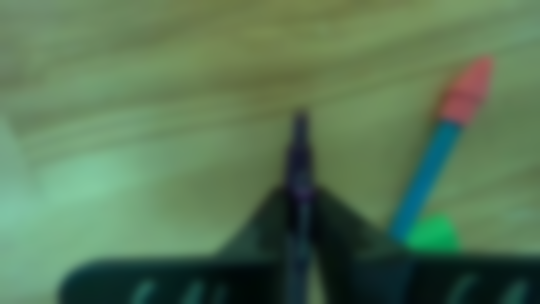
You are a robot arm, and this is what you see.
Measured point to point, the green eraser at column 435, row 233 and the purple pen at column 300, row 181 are 0.065 m apart.
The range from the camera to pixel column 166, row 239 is 0.114 m.
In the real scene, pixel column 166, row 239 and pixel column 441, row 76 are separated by 0.124 m, point to point.
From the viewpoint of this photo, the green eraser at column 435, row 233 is 0.112 m away.
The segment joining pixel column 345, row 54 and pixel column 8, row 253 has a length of 0.157 m.
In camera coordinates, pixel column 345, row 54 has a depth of 0.098 m.
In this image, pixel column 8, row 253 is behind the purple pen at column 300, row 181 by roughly 0.020 m.
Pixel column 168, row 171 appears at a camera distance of 0.108 m.
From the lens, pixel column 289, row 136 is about 0.105 m away.
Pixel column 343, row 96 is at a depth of 0.101 m.
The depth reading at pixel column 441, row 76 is 0.100 m.
